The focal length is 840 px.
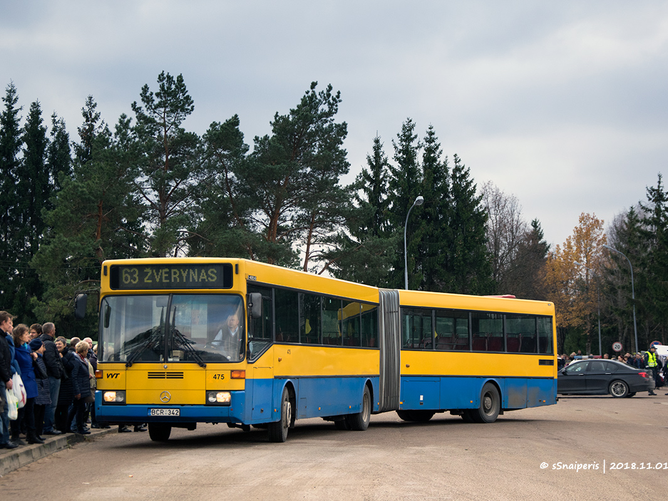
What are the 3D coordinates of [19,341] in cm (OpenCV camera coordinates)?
(-460, 133, 1219)

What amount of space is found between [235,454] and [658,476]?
578 cm

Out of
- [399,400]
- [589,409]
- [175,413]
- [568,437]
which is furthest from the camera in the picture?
[589,409]

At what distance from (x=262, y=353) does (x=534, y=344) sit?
33.6ft

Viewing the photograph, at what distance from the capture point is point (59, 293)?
4061cm

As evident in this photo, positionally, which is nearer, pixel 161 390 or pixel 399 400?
pixel 161 390

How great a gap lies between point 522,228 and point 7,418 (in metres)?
59.1

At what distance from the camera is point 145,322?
42.8 feet

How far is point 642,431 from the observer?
17.5 m

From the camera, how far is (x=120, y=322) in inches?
518

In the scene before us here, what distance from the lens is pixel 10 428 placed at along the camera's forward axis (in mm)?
13196

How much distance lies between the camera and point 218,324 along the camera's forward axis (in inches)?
509

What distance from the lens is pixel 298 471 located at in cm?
1028

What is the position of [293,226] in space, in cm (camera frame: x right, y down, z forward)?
(-204, -123, 4266)

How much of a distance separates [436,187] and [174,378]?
165 feet

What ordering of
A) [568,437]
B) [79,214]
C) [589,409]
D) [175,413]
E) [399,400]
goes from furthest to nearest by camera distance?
[79,214] → [589,409] → [399,400] → [568,437] → [175,413]

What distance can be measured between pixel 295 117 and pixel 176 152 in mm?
7372

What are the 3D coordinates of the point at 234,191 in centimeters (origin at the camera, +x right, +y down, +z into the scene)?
(-500, -297, 4199)

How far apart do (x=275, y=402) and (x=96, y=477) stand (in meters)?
4.28

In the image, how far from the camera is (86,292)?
13557mm

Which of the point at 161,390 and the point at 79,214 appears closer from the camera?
the point at 161,390

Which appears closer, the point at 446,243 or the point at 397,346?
the point at 397,346

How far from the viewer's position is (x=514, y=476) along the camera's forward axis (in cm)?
1015
